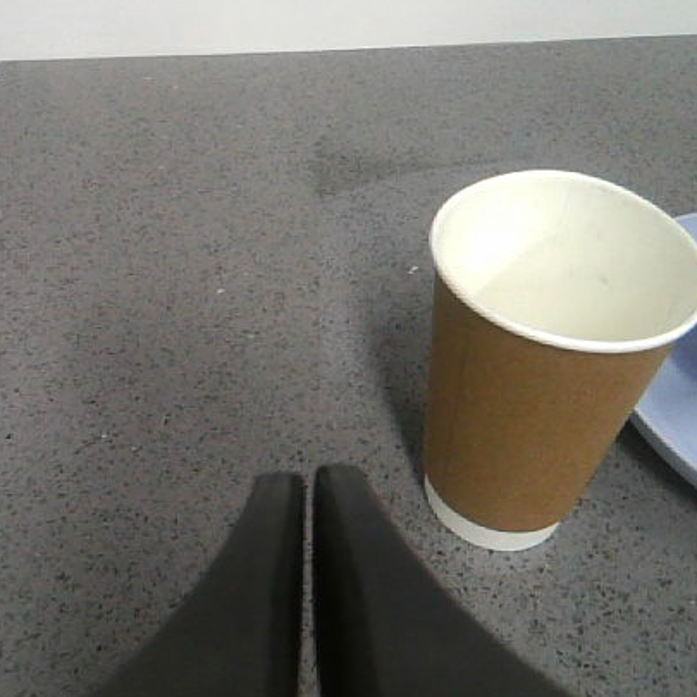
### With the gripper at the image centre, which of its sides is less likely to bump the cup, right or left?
Left

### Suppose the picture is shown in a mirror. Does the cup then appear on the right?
No

